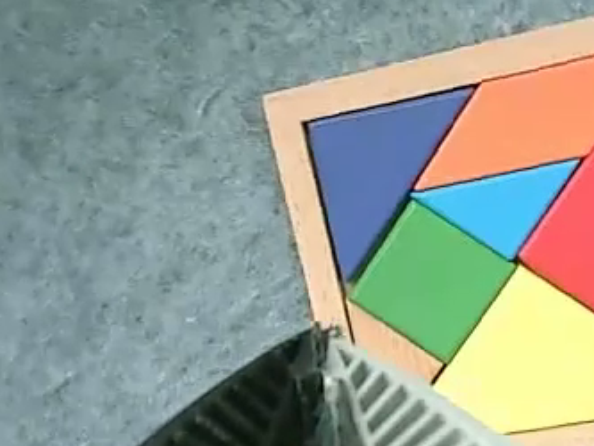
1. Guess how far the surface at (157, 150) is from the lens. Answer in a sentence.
The surface at (157, 150) has a depth from the camera of 24.8 centimetres.
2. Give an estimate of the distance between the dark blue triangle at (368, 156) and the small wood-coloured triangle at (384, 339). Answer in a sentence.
A straight line from the dark blue triangle at (368, 156) to the small wood-coloured triangle at (384, 339) would be 5.4 centimetres long.
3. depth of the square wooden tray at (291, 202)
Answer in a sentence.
In this image, the depth of the square wooden tray at (291, 202) is roughly 23.4 centimetres.
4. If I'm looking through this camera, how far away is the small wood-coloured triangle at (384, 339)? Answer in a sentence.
The depth of the small wood-coloured triangle at (384, 339) is 23.5 centimetres.
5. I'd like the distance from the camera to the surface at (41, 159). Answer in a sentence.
From the lens, the surface at (41, 159) is about 25.7 centimetres away.
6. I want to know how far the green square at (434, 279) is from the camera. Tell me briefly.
The green square at (434, 279) sits 22.8 centimetres from the camera.
